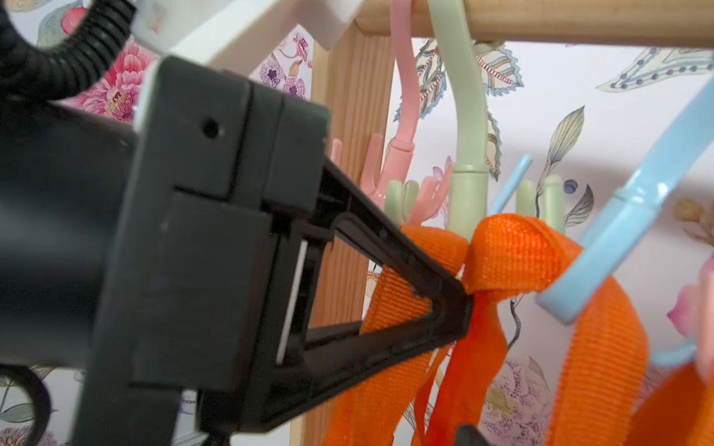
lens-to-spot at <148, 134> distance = 6.2 centimeters.
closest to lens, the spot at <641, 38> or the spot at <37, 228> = The spot at <37, 228>.
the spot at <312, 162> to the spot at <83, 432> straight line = 6.0 centimeters.
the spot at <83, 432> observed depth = 6.1 centimeters.
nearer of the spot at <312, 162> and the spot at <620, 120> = The spot at <312, 162>.
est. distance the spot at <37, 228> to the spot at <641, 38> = 16.1 centimeters.
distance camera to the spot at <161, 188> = 6.3 centimeters.
